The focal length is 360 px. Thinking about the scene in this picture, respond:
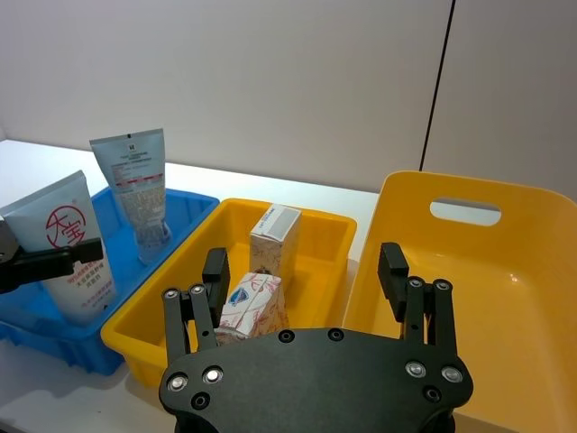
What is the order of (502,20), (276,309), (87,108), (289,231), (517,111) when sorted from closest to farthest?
(276,309), (289,231), (502,20), (517,111), (87,108)

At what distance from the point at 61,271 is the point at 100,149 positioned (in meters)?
0.14

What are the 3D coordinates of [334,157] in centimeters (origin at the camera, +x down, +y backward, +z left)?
(-9.5, -58.3, -7.3)

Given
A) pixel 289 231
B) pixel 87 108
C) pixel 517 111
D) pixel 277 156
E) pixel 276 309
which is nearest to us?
pixel 276 309

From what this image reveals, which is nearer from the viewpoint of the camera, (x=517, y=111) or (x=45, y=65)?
(x=517, y=111)

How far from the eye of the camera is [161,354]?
27.6 centimetres

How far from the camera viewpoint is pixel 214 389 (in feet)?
0.35

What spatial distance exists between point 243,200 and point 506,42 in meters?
0.37

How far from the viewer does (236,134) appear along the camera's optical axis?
62.0 cm

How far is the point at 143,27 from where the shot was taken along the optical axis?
21.87 inches

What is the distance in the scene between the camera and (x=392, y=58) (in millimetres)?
465

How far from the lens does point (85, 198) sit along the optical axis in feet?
1.00

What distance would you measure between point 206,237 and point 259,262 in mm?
110

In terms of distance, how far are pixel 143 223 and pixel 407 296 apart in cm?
32.2

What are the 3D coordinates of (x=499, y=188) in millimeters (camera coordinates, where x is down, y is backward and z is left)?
(-30, -393, -234)

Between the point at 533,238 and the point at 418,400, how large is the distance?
39.0 cm

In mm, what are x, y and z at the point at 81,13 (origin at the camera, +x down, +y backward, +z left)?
(-331, -576, 343)

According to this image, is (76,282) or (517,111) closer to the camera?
(76,282)

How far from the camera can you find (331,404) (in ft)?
0.33

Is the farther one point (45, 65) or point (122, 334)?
point (45, 65)

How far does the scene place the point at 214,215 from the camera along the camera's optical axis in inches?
17.43

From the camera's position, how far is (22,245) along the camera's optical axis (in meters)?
0.27

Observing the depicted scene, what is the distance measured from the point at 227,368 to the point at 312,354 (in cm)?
2.7
